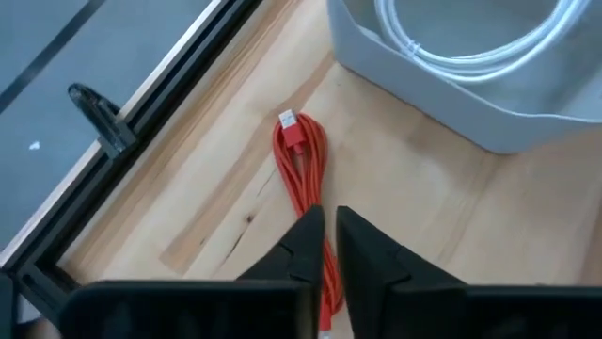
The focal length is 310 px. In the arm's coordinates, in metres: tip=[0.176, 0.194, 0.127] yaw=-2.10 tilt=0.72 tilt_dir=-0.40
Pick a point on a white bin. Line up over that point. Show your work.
White bin: at (483, 23)
Where the gripper would land: (337, 258)
Gap right in the picture ≈ 0.140 m
Gap up in the picture ≈ 0.200 m
Picture right, in the arm's axes = (cos(yaw), sin(yaw)) = (cos(-2.10), sin(-2.10)) = (-0.505, -0.863)
Picture up, in the arm's axes = (-sin(yaw), cos(yaw)) = (0.863, -0.505)
Move = gap right × picture right + gap up × picture up = 0.140 × (-0.505, -0.863) + 0.200 × (0.863, -0.505) = (0.102, -0.222) m
New position = tip + move = (0.176, 0.194) + (0.102, -0.222) = (0.278, -0.028) m
Distance to move = √(0.102² + (-0.222)²) = 0.244 m
Lined up already (within 0.02 m)? 0.244 ≥ 0.02, so no
